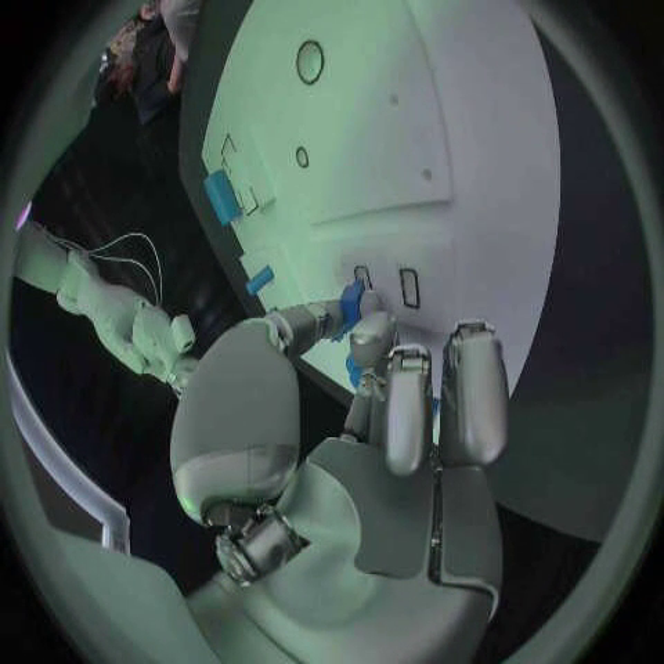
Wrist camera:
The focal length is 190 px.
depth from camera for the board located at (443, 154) 5.9 cm
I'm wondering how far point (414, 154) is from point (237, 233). 29.0 cm
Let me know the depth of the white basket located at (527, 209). white basket not visible
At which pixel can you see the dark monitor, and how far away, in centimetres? no dark monitor in this image
